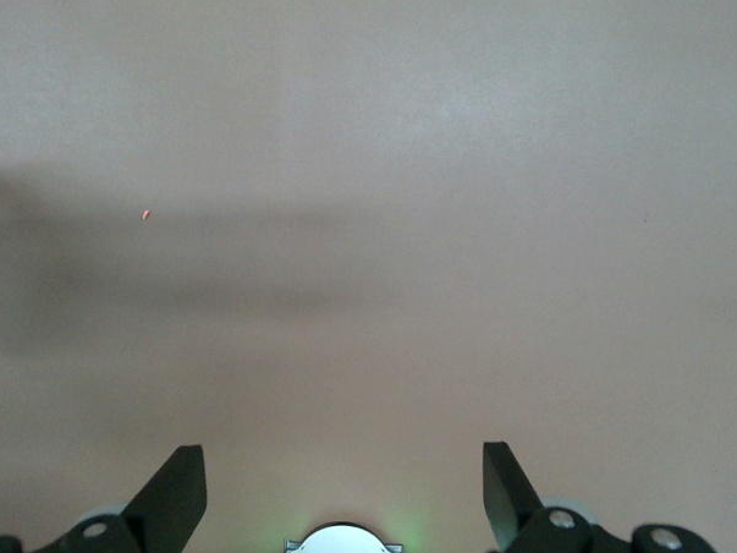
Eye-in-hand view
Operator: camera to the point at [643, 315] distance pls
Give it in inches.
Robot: 24.9 inches
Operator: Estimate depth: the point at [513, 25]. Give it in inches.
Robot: 21.4 inches
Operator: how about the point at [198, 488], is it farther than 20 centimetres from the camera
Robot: no
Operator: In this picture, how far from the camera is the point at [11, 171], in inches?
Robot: 23.8 inches
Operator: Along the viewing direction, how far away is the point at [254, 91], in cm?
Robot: 57.0 centimetres
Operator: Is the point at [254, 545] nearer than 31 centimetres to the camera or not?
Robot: no
